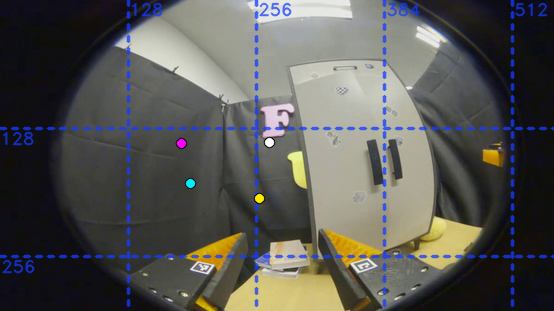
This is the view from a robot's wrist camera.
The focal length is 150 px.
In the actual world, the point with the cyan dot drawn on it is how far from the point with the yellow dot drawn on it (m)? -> 0.502m
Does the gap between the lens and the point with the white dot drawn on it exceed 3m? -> no
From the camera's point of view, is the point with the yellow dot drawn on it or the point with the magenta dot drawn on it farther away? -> the point with the yellow dot drawn on it
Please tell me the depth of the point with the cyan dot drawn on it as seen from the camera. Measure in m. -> 0.804m
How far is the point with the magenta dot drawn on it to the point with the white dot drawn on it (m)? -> 0.658m
